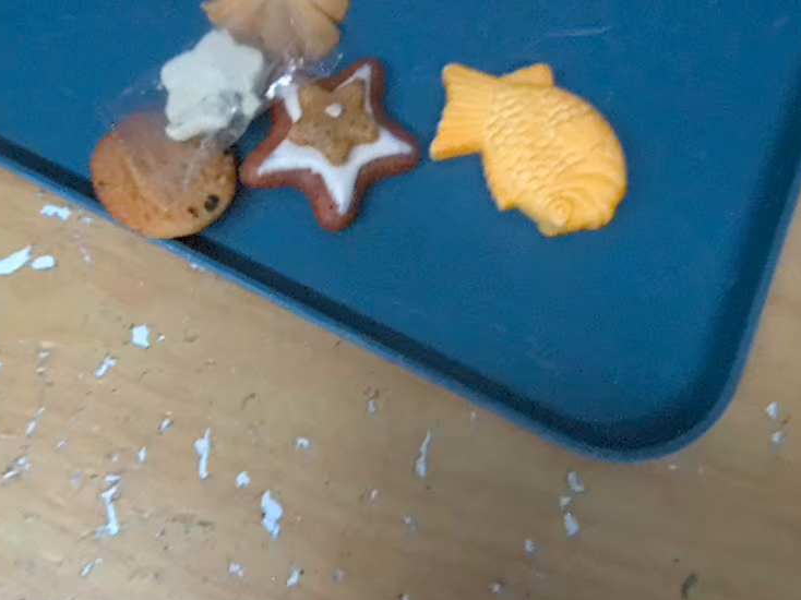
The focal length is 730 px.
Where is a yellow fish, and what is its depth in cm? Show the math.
Pixel: (545, 139)
Edges: (443, 76), (617, 207)
Span in pixels = sqrt((617 - 443)^2 + (207 - 76)^2) = 218 px
Physical span ≈ 6.1 cm
Depth = focal length * physical span / span in pixels = 730 * 6.1 / 218 = 20.4 cm
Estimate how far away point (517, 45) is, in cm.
23.2
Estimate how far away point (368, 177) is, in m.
0.214
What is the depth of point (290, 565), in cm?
20.0
